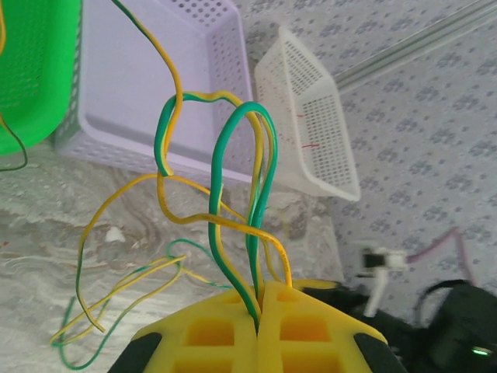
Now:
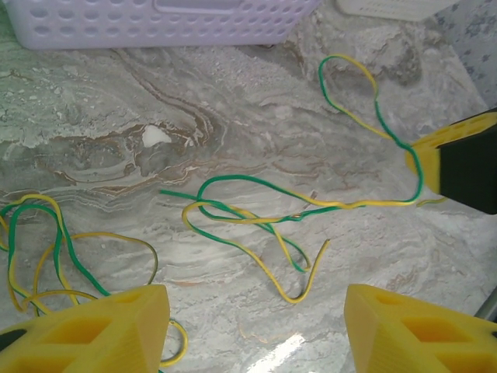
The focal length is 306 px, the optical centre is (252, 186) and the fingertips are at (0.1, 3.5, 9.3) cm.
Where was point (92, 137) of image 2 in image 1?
[74, 225]
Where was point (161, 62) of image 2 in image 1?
[137, 183]
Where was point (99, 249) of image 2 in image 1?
[47, 309]
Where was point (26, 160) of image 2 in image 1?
[23, 230]
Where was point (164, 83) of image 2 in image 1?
[134, 198]
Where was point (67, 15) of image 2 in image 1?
[99, 151]
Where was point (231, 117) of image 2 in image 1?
[169, 234]
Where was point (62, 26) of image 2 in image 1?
[90, 152]
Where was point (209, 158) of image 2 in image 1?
[145, 260]
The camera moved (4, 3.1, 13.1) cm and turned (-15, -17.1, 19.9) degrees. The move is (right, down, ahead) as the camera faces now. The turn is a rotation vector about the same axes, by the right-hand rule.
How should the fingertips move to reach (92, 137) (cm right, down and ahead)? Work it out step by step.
Match in image 1: (74, 225)
Lens distortion: small
Corrected for the turn = (74, 225) rotated by (15, 17.1, -19.9) degrees = (189, 182)
Disparity in x = 189 − 92 = 97 px
Pixels from centre = 189 − 252 = -63 px
Depth = (focal length × move right − pixels from centre × move ahead) ÷ disparity = (306 × 4 − (-63) × 13.1) ÷ 97 = (1224 − (-825.3)) ÷ 97 = 2049.3 ÷ 97 = 21.1 cm
Right of the camera ≈ -11.2 cm
Down from the camera ≈ -3.5 cm
From the fingertips = (right, down, depth) − fingertips = (-11.2, -3.5, 21.1) − (0.1, 3.5, 9.3) = (-11.3, -7.0, 11.8) cm
Is that point where the fingertips would close? no
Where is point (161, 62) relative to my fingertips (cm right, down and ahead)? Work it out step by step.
Match in image 1: (137, 183)
Lens distortion: small
Corrected for the turn = (137, 183) rotated by (15, 17.1, -19.9) degrees = (223, 128)
Disparity in y = 128 − 62 = 66 px
Pixels from centre = 128 − 186 = -58 px
Depth = (focal length × move down − pixels from centre × move ahead) ÷ disparity = (306 × 3.1 − (-58) × 13.1) ÷ 66 = (948.6 − (-759.8)) ÷ 66 = 1708.4 ÷ 66 = 25.9 cm
Right of the camera = (x − centre x) × depth ÷ focal length = (161 − 252) × 25.9 ÷ 306 = -7.7 cm
Down from the camera = (y − centre y) × depth ÷ focal length = (62 − 186) × 25.9 ÷ 306 = -10.5 cm
From the fingertips = (right, down, depth) − fingertips = (-7.7, -10.5, 25.9) − (0.1, 3.5, 9.3) = (-7.8, -14.0, 16.6) cm
Is that point where the fingertips would close? no
